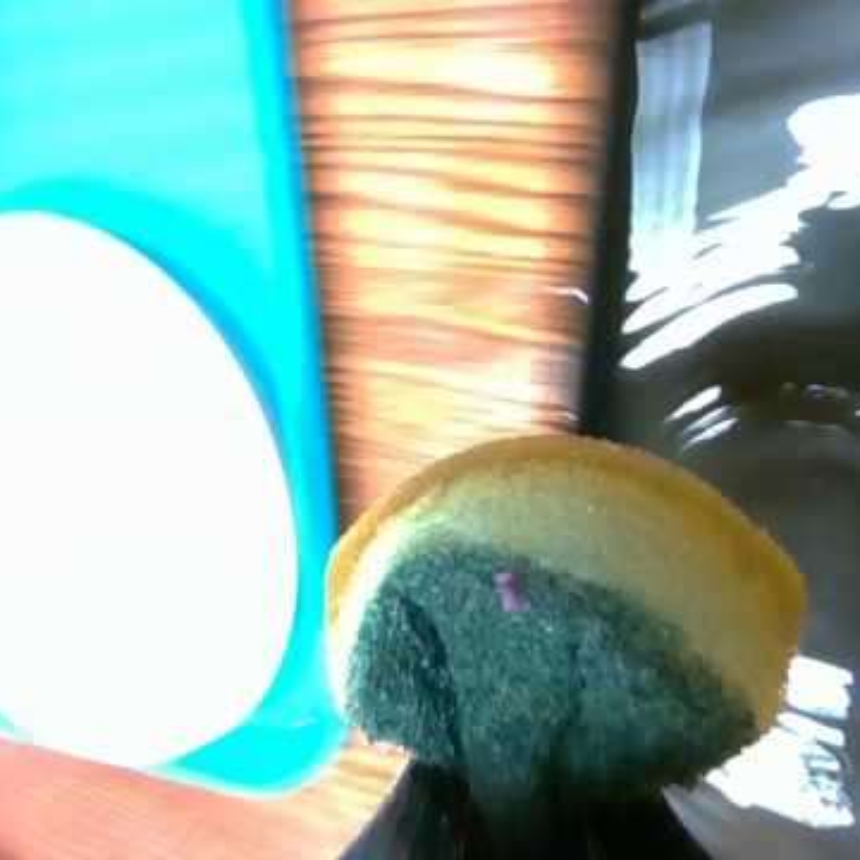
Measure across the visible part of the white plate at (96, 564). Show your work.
True size: about 20.7 cm
Edges: (4, 216), (153, 759)
Apparent size = sqrt((153 - 4)^2 + (759 - 216)^2) = 563 px
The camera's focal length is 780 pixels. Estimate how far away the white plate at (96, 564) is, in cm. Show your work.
Distance = focal length * true size / apparent size = 780 * 20.7 / 563 = 28.7 cm
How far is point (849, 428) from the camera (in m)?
0.182
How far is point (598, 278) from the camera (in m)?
0.198
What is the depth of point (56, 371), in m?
0.277
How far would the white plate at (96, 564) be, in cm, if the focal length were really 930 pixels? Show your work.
Distance = focal length * true size / apparent size = 930 * 20.7 / 563 = 34.2 cm
